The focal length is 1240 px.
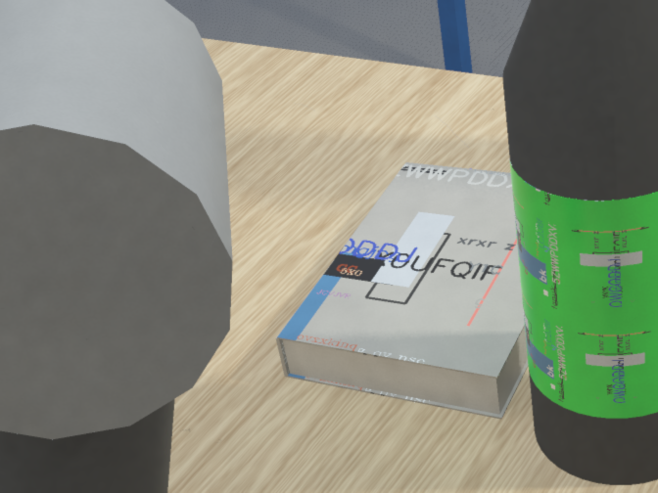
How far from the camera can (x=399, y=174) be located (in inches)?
29.39

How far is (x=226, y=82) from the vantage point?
0.95 meters

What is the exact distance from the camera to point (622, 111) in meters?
0.45

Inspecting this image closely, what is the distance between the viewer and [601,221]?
0.47 m

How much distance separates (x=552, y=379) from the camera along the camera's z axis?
53.6 centimetres

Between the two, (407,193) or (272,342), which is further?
(407,193)

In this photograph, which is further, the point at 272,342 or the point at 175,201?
the point at 272,342

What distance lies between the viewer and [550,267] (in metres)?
0.50

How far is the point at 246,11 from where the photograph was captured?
262.0 centimetres

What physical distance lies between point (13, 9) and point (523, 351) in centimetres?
39.0

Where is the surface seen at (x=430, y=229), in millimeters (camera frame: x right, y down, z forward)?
(56, -10, 693)

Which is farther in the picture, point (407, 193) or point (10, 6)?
point (407, 193)

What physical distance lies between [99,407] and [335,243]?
47.5cm

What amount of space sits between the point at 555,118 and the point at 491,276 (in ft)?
0.66

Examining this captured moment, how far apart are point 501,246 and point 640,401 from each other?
16.3 cm

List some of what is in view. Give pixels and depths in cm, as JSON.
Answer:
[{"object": "book", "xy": [421, 297], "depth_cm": 64.3}]

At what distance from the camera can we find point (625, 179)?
46.3 cm

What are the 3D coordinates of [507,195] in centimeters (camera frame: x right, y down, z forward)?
(10.1, -2.9, 70.9)
